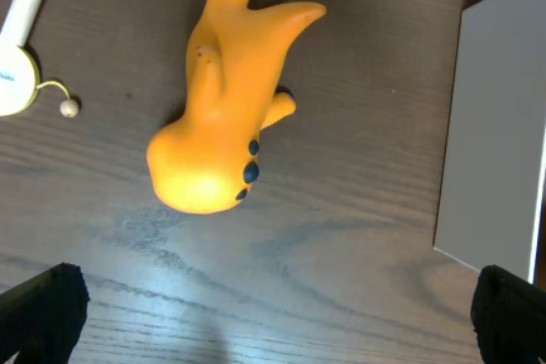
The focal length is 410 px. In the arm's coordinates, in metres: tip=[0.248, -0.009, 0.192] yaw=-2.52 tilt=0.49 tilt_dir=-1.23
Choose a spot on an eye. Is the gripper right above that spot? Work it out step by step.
Eye: pixel (252, 168)
Where the gripper would land: (235, 202)
Gap right in the image ≈ 0.009 m
Gap up in the image ≈ 0.019 m
Image right, in the arm's axes = (cos(yaw), sin(yaw)) = (cos(-2.52), sin(-2.52)) = (-0.813, -0.582)
Image up, in the arm's axes = (-sin(yaw), cos(yaw)) = (0.582, -0.813)
Move = gap right × image right + gap up × image up = 0.009 × (-0.813, -0.582) + 0.019 × (0.582, -0.813) = (0.004, -0.021) m
New position = tip + move = (0.248, -0.009) + (0.004, -0.021) = (0.252, -0.030) m
Distance to move = √(0.004² + (-0.021)²) = 0.021 m
Lined up (within 0.02 m)? 0.021 ≥ 0.02, so no
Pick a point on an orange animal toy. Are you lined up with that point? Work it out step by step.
Orange animal toy: pixel (204, 148)
Where the gripper would land: (235, 202)
Gap right in the image ≈ -0.019 m
Gap up in the image ≈ 0.032 m
Image right, in the arm's axes = (cos(yaw), sin(yaw)) = (cos(-2.52), sin(-2.52)) = (-0.813, -0.582)
Image up, in the arm's axes = (-sin(yaw), cos(yaw)) = (0.582, -0.813)
Move = gap right × image right + gap up × image up = -0.019 × (-0.813, -0.582) + 0.032 × (0.582, -0.813) = (0.034, -0.015) m
New position = tip + move = (0.248, -0.009) + (0.034, -0.015) = (0.282, -0.024) m
Distance to move = √(0.034² + (-0.015)²) = 0.037 m
Lined up (within 0.02 m)? 0.037 ≥ 0.02, so no
